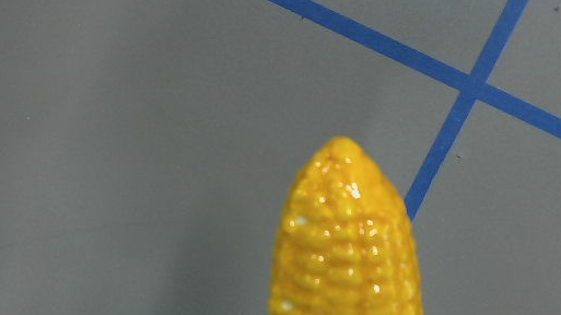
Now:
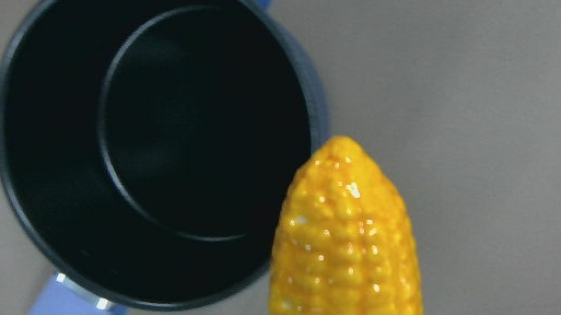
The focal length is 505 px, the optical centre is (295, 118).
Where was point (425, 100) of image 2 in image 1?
out of view
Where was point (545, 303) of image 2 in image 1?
[96, 226]
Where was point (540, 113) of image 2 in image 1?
[71, 35]
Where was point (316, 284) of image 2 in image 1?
moved
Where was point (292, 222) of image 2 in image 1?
moved
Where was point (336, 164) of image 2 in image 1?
moved
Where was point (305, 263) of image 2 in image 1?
moved
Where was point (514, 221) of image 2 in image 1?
[59, 146]
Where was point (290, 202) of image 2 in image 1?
moved
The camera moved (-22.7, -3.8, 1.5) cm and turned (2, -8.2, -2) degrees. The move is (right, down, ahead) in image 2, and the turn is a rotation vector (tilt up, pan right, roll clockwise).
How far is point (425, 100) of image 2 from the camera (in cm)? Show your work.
Same point in image 1: out of view, so can't triangulate
Depth ≈ 30.4 cm
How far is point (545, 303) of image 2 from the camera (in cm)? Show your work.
Same point in image 1: (96, 226)
Lens distortion: small
Corrected for the turn = (96, 226) rotated by (-2, 8.2, 2) degrees = (171, 234)
Parallax in x = 171 - 545 = -374 px
Pixels from centre = 171 - 295 = -124 px
Depth = (focal length × move right - pixels from centre × move ahead) / parallax = (505 × (-22.7) - (-124) × 1.5) / (-374) = (-11463.5 - (-186)) / (-374) = -11277.5 / (-374) = 30.2 cm
